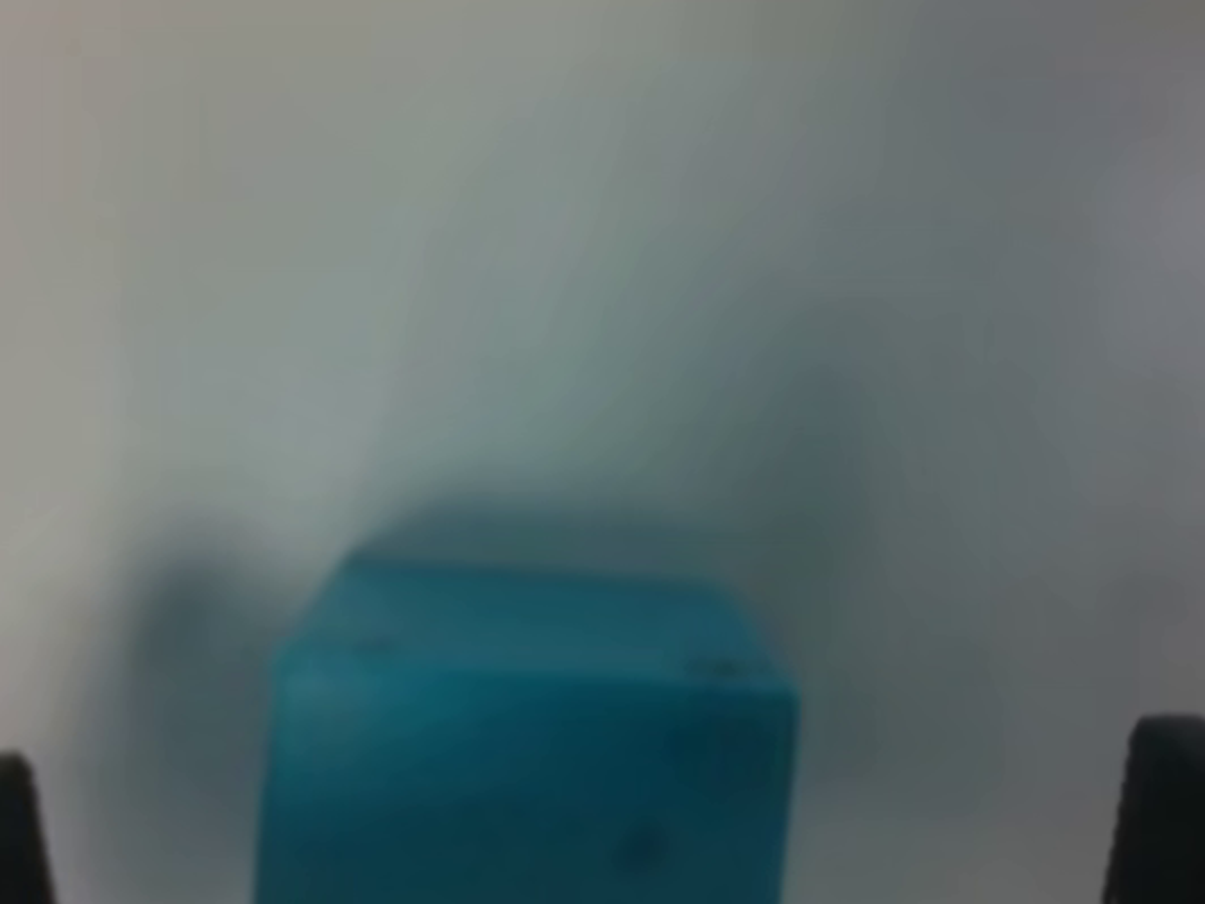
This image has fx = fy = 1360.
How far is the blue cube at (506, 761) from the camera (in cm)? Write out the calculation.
Actual size ≈ 4.2 cm
Edge pixels: (267, 751), (794, 774)
Apparent size = sqrt((794 - 267)^2 + (774 - 751)^2) = 528 px
Depth = focal length * actual size / apparent size = 1360 * 4.2 / 528 = 10.8 cm
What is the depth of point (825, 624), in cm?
13.9
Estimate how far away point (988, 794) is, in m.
0.138
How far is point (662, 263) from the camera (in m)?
0.132
